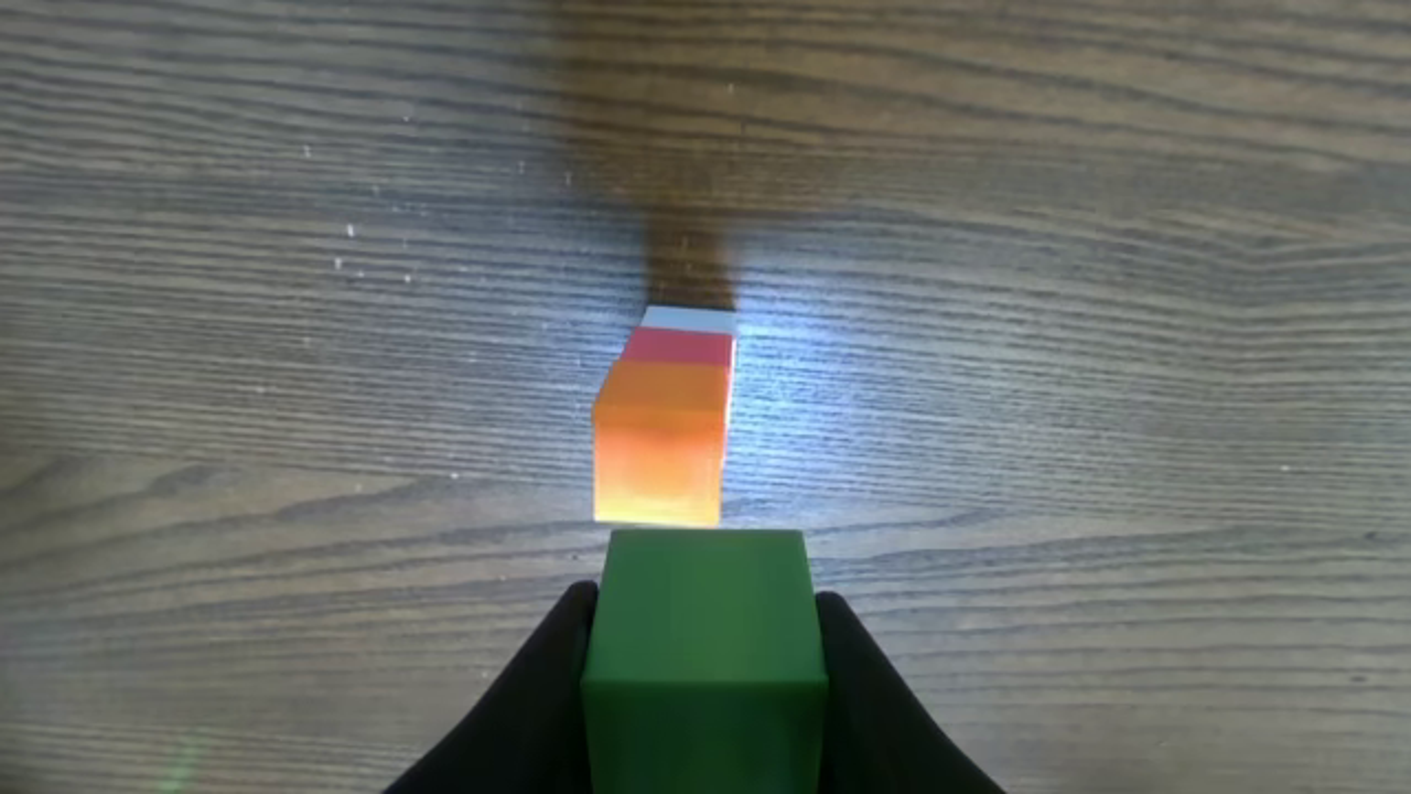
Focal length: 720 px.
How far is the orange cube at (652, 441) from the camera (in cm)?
14.2
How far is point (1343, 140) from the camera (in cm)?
18.6
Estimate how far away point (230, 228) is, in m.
0.204
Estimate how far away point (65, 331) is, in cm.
21.8
